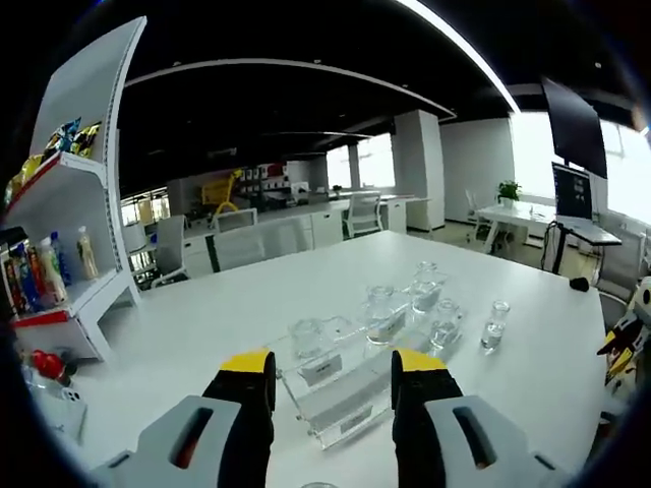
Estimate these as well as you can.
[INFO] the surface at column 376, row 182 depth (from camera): 5.04 metres.
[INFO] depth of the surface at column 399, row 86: 2.65 metres.
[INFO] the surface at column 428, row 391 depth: 0.05 metres.
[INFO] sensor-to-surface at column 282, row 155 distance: 5.48 metres.
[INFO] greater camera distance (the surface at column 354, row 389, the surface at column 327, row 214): The surface at column 327, row 214.
